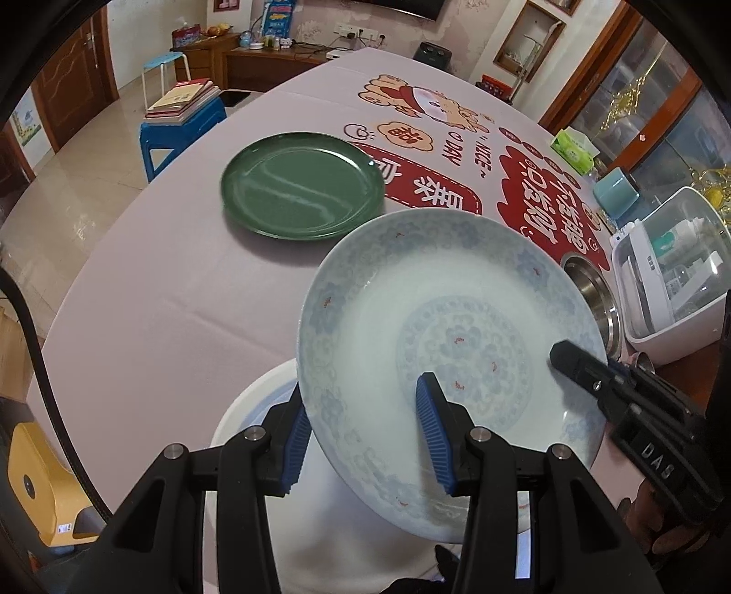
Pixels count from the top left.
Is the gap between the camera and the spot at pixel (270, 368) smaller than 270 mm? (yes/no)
Yes

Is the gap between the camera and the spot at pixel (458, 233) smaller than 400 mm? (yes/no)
Yes

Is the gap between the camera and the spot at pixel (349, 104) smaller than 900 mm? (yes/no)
Yes

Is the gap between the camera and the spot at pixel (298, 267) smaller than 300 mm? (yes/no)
Yes

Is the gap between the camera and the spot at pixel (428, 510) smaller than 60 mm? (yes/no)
No

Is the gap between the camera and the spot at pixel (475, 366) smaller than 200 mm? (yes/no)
Yes

